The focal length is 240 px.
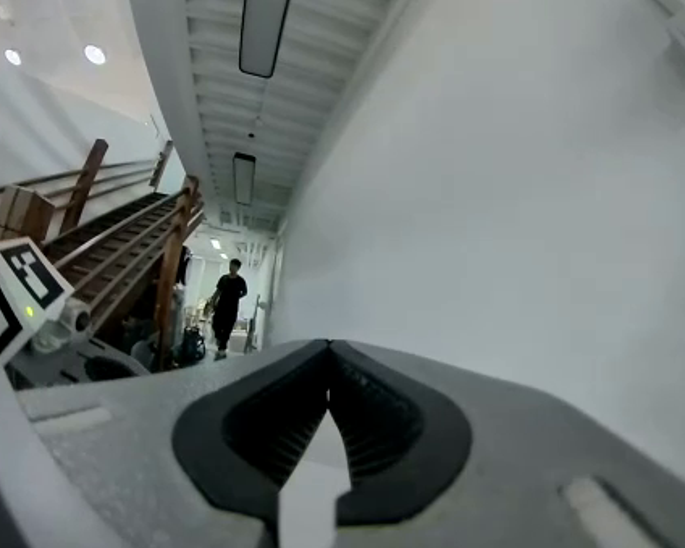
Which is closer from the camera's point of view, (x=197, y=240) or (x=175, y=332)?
(x=175, y=332)

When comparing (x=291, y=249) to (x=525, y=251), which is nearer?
(x=525, y=251)

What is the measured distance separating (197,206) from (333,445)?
3462 mm

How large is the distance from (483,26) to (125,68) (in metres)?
3.618

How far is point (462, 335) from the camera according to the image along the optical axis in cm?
43.1

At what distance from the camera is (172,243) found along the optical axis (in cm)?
235.2

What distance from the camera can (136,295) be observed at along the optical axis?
1793mm

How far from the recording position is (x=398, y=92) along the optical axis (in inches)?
27.79

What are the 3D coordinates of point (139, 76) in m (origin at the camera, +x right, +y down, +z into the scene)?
(-2.520, -2.289, 1.752)

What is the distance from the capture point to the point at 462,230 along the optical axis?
17.62 inches

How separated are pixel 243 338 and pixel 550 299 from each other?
447.3 centimetres

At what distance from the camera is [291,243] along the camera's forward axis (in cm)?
250.0

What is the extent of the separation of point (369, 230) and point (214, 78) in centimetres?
172.8

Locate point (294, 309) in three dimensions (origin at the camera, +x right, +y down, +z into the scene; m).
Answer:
(-0.374, 0.288, 1.920)

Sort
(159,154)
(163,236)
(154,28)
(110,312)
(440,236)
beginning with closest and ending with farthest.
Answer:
(440,236), (154,28), (110,312), (163,236), (159,154)

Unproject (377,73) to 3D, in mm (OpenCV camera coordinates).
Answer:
(177, -918, 879)

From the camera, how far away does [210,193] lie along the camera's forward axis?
3.220m

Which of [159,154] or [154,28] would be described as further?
[159,154]

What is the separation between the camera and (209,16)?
2.630 feet

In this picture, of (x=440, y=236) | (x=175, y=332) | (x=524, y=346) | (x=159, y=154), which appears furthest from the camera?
(x=159, y=154)

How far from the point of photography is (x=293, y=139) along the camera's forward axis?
206.9cm

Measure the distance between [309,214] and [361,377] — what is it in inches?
74.97

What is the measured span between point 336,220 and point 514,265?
96.0cm
